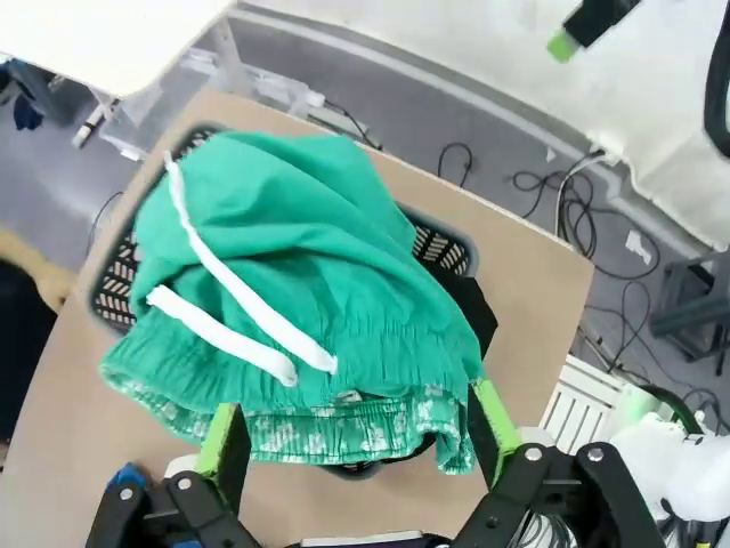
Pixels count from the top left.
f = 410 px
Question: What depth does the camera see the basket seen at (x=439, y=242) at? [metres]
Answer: 0.357 metres or so.

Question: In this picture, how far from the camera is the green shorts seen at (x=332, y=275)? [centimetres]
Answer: The green shorts seen at (x=332, y=275) sits about 23.1 centimetres away.

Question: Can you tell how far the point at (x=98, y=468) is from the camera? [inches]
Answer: Depth: 15.7 inches.

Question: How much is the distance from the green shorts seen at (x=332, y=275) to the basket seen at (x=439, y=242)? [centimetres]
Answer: Estimated: 15.4 centimetres.

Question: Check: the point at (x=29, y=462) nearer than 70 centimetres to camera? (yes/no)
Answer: Yes

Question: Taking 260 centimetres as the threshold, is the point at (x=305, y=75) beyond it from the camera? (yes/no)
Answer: No

